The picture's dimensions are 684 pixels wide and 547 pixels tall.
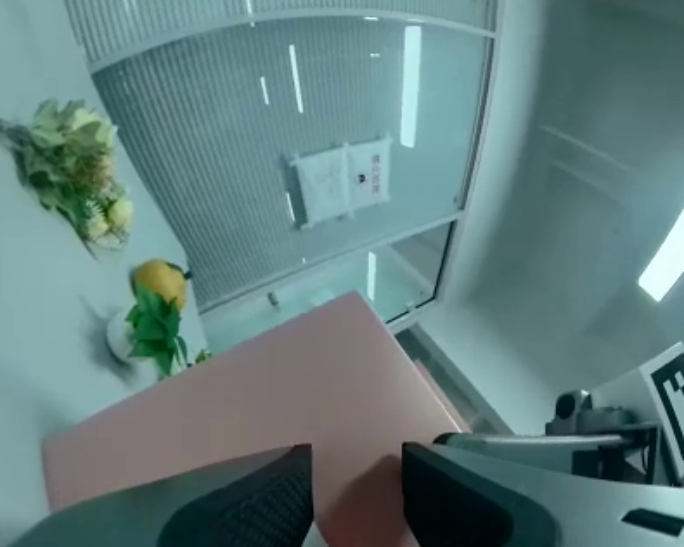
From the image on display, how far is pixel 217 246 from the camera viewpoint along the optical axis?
1.12 m

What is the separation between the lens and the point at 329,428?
10.3 cm

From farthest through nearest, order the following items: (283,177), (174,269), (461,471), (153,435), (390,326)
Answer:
(390,326), (283,177), (174,269), (153,435), (461,471)

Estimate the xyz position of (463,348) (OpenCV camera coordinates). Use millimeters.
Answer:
(1099, 663, 2151)

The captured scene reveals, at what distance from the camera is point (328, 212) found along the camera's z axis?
1273 mm

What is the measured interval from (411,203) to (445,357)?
1415 mm

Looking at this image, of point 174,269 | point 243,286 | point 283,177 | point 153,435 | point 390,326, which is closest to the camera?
point 153,435

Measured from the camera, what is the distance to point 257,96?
85.3 centimetres

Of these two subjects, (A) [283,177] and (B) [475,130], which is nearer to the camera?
(A) [283,177]

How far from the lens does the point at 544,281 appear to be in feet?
6.66

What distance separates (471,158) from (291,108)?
3.739 feet

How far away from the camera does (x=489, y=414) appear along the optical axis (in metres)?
1.77

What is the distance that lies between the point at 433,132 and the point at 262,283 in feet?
3.90

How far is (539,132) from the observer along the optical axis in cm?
159.6

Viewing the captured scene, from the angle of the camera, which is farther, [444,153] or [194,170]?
[444,153]

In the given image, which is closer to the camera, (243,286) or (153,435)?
(153,435)

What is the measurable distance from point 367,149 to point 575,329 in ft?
7.70

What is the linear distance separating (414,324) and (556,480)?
251.0 centimetres

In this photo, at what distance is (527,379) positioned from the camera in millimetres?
1860

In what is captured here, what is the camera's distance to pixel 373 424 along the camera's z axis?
103mm

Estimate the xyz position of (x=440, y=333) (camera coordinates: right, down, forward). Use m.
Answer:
(0.922, 0.544, 2.290)

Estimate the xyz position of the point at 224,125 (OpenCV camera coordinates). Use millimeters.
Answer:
(-418, -537, 861)

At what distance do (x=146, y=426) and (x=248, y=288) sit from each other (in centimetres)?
127.5
